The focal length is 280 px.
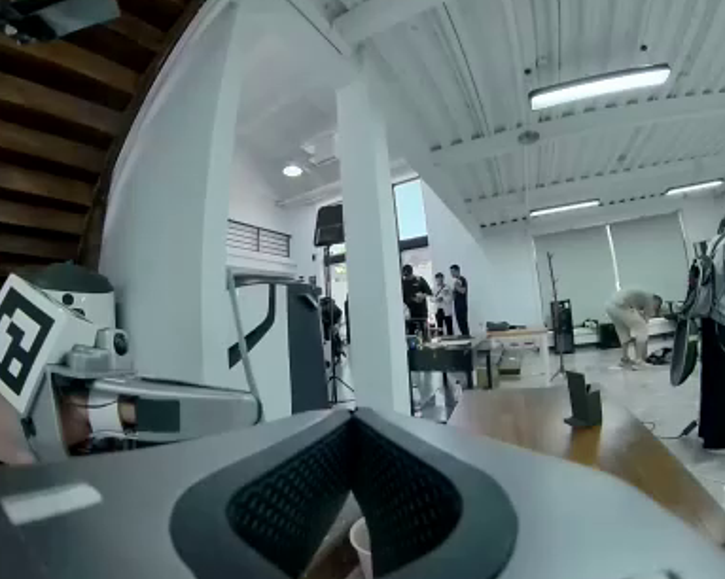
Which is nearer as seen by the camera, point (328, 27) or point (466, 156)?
point (328, 27)

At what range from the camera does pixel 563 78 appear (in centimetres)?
172.6

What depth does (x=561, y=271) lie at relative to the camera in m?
4.742

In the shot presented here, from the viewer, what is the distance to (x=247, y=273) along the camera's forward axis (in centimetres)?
134.4

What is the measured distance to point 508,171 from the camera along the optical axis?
3533mm

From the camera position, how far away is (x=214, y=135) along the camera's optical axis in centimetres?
88.4

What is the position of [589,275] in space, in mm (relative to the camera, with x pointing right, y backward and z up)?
(4134, -4449, 205)

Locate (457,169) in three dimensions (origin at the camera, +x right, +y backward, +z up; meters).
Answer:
(1.270, -3.521, 1.587)

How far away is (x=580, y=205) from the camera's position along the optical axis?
13.067ft

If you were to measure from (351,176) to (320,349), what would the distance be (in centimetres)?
101.2

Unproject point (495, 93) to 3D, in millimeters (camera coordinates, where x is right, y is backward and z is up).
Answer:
(1176, -2061, 1695)

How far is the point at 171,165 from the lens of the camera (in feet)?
3.500

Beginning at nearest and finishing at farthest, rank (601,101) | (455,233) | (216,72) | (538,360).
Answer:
(216,72), (601,101), (538,360), (455,233)

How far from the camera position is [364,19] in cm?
121.1

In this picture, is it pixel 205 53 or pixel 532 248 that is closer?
pixel 205 53

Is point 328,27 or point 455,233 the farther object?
point 455,233

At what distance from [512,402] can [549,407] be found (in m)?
0.152

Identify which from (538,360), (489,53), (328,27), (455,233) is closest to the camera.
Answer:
(328,27)

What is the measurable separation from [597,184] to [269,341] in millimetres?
5021

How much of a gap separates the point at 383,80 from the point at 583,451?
2.361m

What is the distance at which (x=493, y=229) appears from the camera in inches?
214.45

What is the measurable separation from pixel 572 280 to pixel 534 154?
278.4cm

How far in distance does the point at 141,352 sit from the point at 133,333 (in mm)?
155
